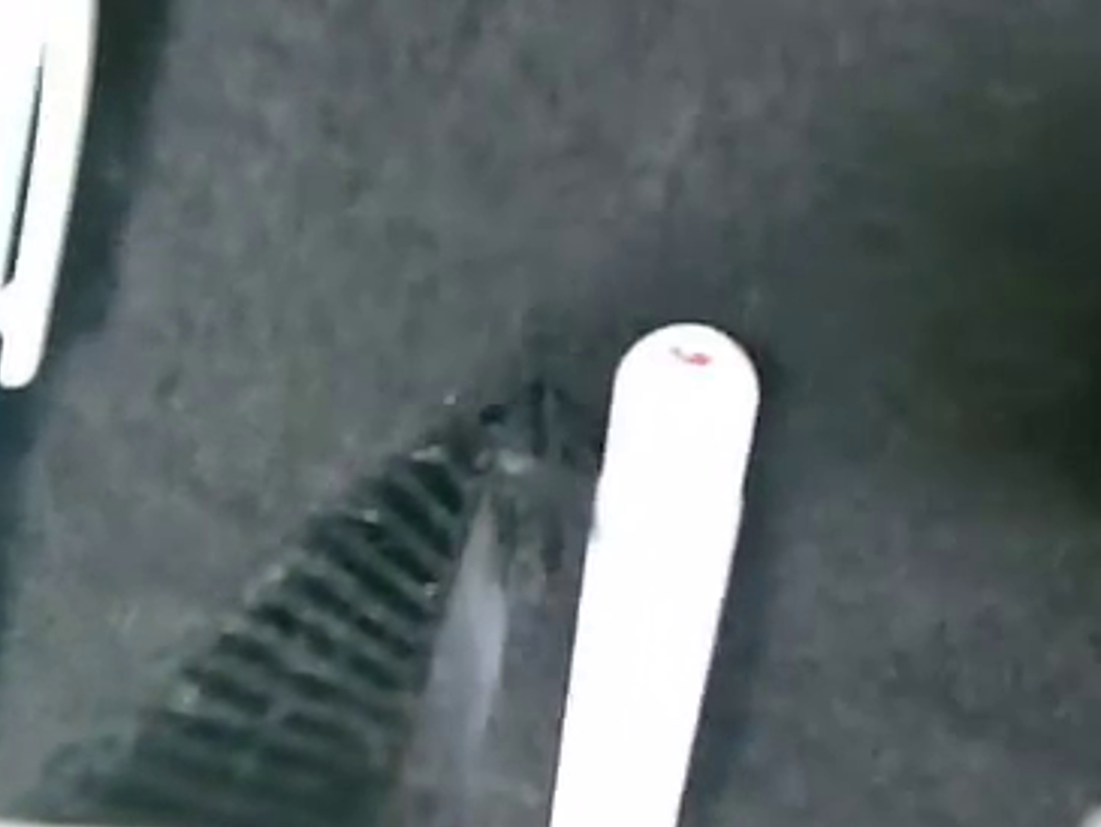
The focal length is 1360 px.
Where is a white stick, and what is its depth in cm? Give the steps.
Pixel: (656, 638)
Edge pixels: (573, 644), (709, 672)
Apparent size = sqrt((709 - 573)^2 + (672 - 644)^2) = 139 px
Physical size ≈ 1.3 cm
Depth = focal length * physical size / apparent size = 1360 * 1.3 / 139 = 12.7 cm
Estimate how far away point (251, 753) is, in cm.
8.5
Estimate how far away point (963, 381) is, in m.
0.111
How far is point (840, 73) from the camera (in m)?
0.099
